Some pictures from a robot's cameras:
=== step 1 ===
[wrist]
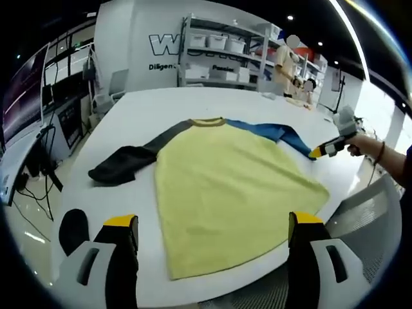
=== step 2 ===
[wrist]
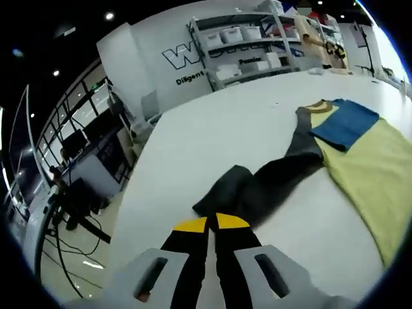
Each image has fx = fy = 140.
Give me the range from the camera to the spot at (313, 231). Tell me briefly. That's 3.8 inches.
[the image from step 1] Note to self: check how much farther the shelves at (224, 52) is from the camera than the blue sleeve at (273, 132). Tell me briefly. Depth difference is 51.4 inches.
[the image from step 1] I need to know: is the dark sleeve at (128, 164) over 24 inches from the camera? No.
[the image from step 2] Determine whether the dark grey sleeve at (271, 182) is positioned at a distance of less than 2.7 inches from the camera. No.
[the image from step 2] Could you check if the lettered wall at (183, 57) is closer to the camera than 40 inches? No.
